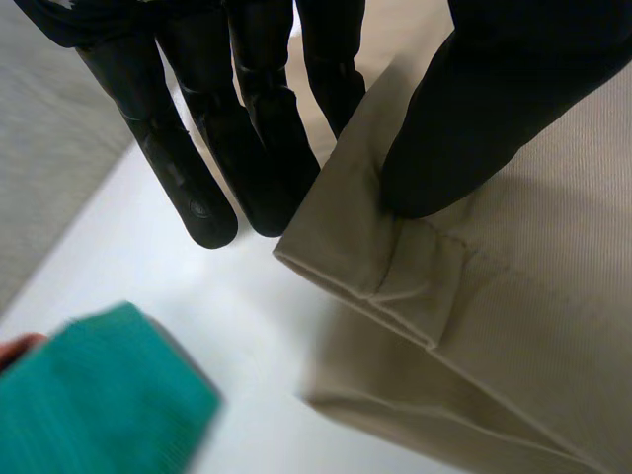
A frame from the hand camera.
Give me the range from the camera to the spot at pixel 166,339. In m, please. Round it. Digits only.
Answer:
0.30
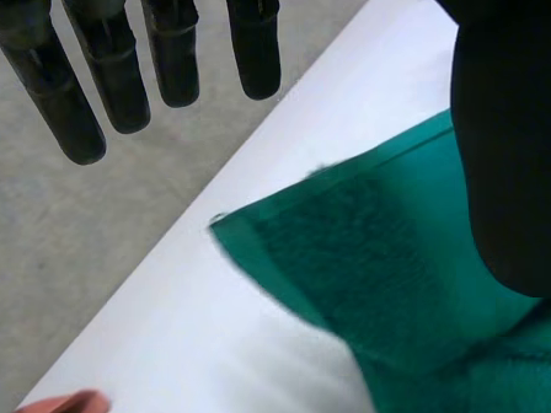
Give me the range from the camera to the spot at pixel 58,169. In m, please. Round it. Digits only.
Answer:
0.64
